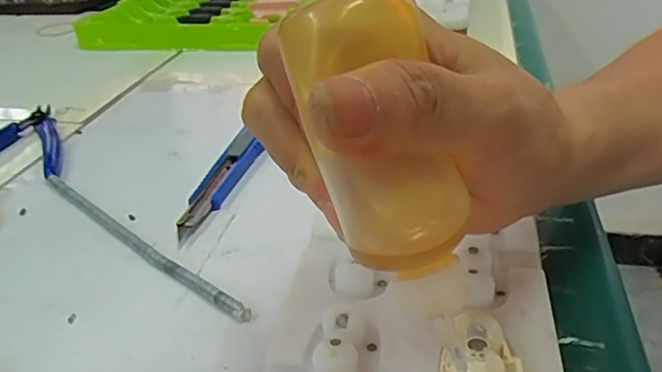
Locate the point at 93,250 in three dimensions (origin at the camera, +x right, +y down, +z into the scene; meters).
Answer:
(-0.122, 0.033, 0.288)

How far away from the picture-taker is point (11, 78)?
60.4 centimetres

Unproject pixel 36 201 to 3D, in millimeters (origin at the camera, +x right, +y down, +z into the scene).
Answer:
(-172, 9, 328)

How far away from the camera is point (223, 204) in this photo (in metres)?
0.316

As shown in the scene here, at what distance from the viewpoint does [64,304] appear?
253 millimetres

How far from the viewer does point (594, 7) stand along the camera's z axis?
1477mm

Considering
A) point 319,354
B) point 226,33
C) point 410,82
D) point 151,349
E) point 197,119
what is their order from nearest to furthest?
point 410,82
point 319,354
point 151,349
point 197,119
point 226,33

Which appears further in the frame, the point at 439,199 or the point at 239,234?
the point at 239,234

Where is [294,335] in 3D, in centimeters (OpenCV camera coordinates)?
(-1.3, 5.4, 20.4)

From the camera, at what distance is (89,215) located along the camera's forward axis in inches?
12.20

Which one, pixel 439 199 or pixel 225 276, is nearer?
pixel 439 199

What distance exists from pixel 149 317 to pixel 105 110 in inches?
9.67

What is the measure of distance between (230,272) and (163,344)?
47 millimetres

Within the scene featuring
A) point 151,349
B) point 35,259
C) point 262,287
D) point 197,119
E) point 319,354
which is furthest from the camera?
point 197,119

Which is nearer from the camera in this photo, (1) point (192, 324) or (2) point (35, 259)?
(1) point (192, 324)

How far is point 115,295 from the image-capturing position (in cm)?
25.7

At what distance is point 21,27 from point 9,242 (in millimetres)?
460

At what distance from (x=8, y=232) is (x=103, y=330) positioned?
112 mm

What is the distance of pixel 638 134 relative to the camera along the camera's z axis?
0.760ft

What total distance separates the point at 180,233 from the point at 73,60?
373mm

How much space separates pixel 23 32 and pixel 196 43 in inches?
9.17

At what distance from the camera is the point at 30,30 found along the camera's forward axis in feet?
2.102

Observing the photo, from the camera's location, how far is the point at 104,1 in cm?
73.2
